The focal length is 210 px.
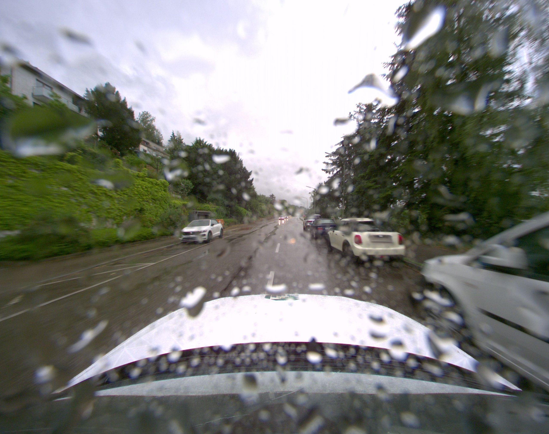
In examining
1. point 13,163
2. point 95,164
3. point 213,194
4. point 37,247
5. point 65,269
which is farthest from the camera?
point 213,194

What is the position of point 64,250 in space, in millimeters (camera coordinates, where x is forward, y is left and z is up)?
(8407, 8253, -1318)

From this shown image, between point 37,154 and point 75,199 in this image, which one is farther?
point 75,199

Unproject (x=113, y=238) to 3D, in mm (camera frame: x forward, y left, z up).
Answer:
(10654, 8039, -1080)

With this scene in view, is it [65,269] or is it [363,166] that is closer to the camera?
[65,269]

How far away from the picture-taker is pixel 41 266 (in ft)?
24.4

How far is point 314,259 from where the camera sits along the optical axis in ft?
23.5

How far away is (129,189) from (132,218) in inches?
94.2

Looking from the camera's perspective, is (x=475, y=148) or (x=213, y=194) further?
(x=213, y=194)

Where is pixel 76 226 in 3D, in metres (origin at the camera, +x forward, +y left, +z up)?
(8.76, 8.13, -0.39)

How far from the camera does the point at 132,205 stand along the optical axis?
1453 centimetres

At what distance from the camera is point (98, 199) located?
12.0m

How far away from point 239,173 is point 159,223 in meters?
23.5

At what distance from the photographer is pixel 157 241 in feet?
45.0

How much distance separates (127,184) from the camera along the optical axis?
1398cm

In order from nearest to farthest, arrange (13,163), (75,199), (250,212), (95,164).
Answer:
(13,163) < (75,199) < (95,164) < (250,212)

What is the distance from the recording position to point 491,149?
6980mm

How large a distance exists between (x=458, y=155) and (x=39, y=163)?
1740 centimetres

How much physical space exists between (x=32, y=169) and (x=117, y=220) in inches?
188

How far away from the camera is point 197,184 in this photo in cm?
3383

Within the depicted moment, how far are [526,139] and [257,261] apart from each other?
8.53 m

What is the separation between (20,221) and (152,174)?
9.90 meters

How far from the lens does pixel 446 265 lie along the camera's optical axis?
7.89 ft
